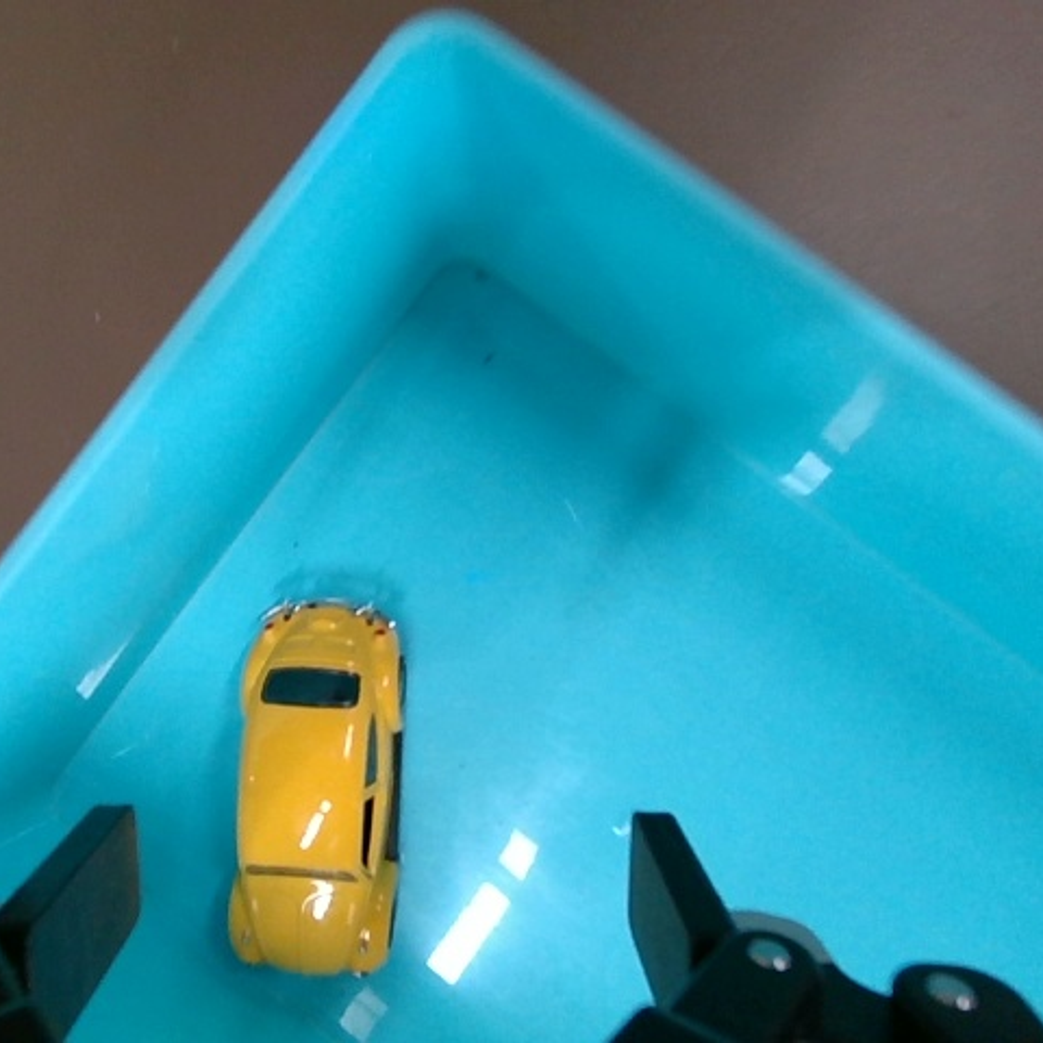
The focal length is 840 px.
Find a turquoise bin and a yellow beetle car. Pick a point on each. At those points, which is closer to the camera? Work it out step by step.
Turquoise bin: at (718, 555), depth ≈ 25.3 cm
Yellow beetle car: at (313, 900), depth ≈ 22.3 cm
Comparison: 22.3 < 25.3
Closer: yellow beetle car
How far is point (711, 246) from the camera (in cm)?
18.1
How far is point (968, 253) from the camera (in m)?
0.253
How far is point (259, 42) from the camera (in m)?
0.268
